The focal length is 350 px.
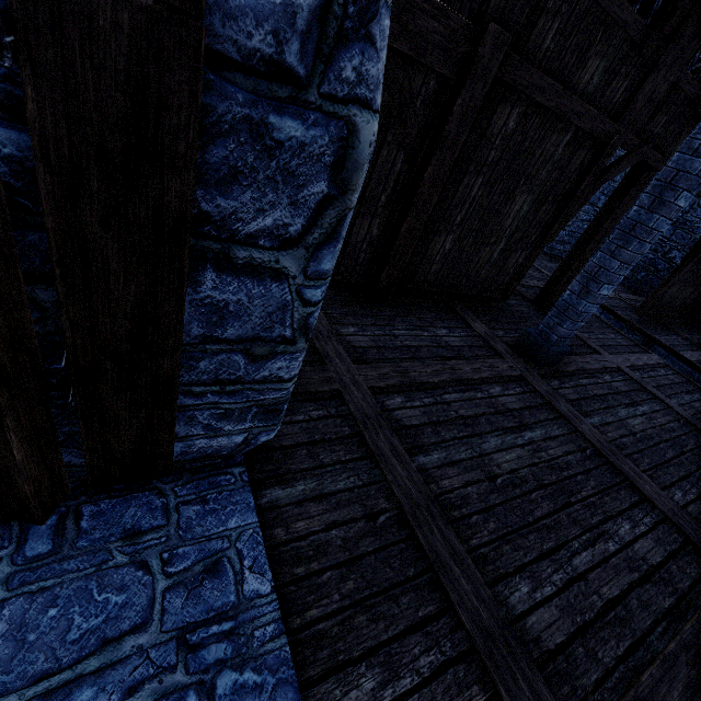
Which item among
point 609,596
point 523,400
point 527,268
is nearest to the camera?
point 609,596

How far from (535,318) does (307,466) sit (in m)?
6.29

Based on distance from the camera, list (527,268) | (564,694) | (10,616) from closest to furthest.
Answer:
(10,616) < (564,694) < (527,268)

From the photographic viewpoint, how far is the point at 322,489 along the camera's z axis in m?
2.58

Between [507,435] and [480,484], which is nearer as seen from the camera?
[480,484]

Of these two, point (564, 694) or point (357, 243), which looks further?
point (357, 243)

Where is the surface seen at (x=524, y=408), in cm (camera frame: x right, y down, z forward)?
(217, 72, 439)

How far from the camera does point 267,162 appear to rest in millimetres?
1279

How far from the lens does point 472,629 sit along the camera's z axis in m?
2.14

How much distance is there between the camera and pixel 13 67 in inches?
35.2

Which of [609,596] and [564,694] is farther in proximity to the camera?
[609,596]

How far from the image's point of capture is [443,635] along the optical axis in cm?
209

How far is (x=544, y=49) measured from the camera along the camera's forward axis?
155 inches

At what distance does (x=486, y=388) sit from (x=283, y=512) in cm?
308

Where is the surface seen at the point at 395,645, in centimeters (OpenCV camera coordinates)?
(26, 166, 197)

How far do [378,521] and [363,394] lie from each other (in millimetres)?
1254

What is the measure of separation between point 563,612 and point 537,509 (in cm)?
81

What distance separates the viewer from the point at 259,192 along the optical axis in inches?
52.5

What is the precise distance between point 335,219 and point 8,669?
7.57ft

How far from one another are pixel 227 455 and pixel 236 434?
0.23 metres

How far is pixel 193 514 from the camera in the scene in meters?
2.11

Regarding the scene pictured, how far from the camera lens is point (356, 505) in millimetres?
2566

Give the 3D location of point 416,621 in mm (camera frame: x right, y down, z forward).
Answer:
(398, 1630, 2107)
